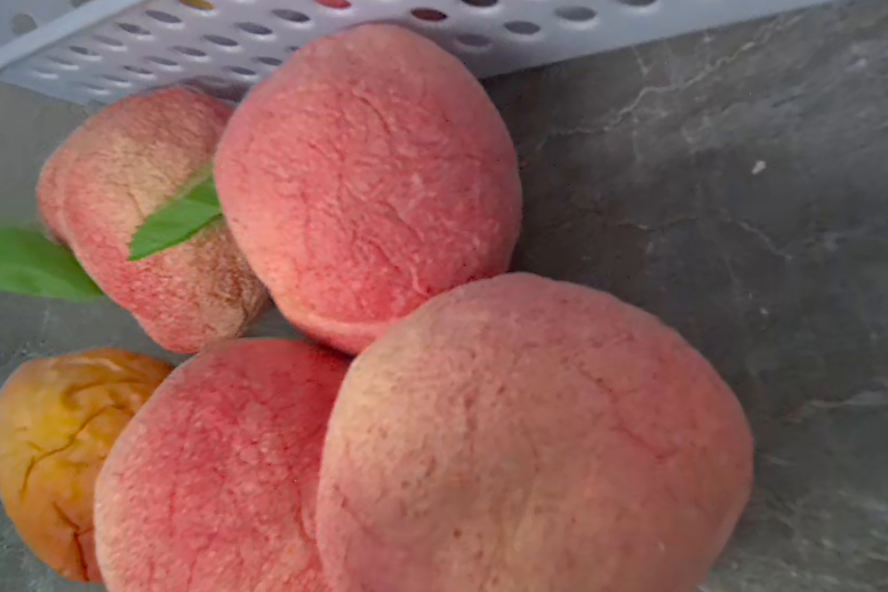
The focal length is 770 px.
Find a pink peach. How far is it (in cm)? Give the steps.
Position in the image: (369, 158)
Edge pixels: (242, 249), (493, 108)
Apparent size = sqrt((493 - 242)^2 + (249 - 108)^2) = 288 px
True size: about 5.8 cm
Depth = focal length * true size / apparent size = 770 * 5.8 / 288 = 15.5 cm
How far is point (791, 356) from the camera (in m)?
0.149
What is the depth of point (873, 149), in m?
0.145
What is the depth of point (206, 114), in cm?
21.1
